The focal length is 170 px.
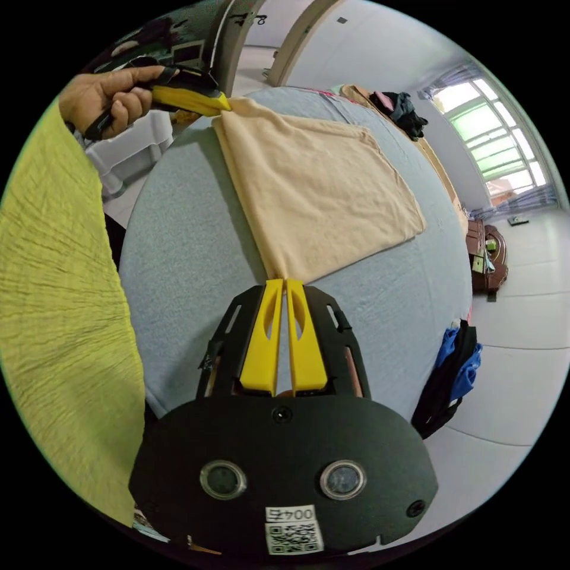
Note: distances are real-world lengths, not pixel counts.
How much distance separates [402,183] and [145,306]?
0.655 meters

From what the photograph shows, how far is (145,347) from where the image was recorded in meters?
0.175

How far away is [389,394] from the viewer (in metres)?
0.337

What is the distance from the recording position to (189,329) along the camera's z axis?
20.0 cm

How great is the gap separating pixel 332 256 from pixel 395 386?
0.392 m

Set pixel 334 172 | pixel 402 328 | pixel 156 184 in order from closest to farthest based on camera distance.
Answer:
pixel 156 184 → pixel 334 172 → pixel 402 328

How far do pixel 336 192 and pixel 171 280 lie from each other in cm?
30.4

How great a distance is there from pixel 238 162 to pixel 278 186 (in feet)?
0.240

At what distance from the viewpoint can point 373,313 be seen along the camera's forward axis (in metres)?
0.312

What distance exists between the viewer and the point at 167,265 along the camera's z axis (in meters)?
0.192

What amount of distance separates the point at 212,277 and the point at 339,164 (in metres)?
0.322

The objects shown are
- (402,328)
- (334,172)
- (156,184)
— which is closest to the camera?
(156,184)

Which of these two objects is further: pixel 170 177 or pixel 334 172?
pixel 334 172

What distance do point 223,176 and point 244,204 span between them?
0.241 feet

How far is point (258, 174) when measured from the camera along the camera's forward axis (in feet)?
0.694

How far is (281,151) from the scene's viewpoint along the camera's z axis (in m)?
0.226

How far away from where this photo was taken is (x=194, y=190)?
0.668 feet

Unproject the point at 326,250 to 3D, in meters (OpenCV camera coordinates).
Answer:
(0.065, -0.063, 0.257)

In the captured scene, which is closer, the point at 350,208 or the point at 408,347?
the point at 350,208

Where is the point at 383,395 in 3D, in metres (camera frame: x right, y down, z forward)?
(0.246, 0.266, 0.327)

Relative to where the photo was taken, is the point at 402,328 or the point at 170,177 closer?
the point at 170,177

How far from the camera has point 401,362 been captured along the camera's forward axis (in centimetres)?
35.2

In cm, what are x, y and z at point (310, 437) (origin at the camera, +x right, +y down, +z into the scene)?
(0.8, 4.7, 4.0)
